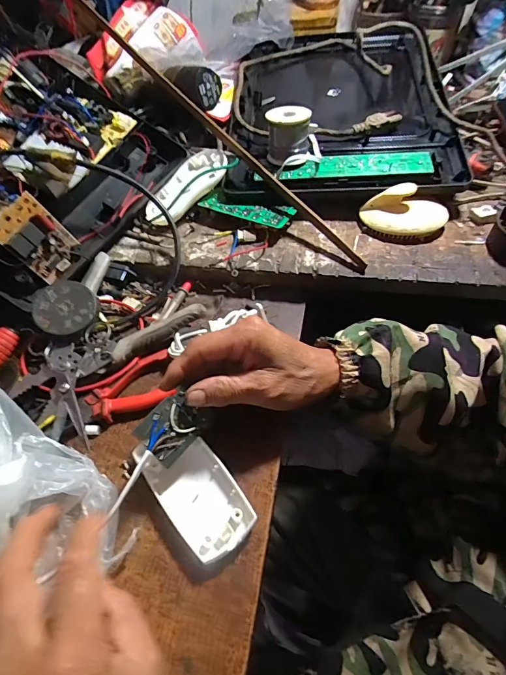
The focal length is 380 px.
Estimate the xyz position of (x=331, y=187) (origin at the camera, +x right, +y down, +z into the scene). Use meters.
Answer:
(0.092, -0.175, 0.444)

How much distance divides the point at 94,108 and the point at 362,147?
0.343m

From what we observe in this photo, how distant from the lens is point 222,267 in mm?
422

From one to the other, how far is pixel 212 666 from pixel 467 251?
0.436m

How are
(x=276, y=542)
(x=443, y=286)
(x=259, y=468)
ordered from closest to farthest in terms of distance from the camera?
(x=259, y=468) < (x=443, y=286) < (x=276, y=542)

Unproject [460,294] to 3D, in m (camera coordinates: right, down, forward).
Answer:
(0.219, -0.046, 0.400)

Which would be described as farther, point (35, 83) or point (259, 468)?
point (35, 83)

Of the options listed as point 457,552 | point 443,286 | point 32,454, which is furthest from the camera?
point 457,552

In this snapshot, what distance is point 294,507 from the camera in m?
0.567

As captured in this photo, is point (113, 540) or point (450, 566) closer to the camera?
point (113, 540)

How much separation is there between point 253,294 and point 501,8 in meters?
0.628

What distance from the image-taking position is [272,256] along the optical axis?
1.406 ft

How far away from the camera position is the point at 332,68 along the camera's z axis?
2.264ft

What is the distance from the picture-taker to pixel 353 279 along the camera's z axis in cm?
40.6

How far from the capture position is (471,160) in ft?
1.514

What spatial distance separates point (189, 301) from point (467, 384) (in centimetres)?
29.9

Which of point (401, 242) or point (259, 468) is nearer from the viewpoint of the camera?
point (259, 468)

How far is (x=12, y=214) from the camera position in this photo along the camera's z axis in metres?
0.381

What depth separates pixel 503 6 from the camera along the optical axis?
592 millimetres

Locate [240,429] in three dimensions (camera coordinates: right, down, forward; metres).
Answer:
(-0.011, 0.079, 0.326)

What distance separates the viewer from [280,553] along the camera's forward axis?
1.878ft

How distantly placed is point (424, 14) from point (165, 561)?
0.889 metres

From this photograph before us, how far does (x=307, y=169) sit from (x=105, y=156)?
0.806ft
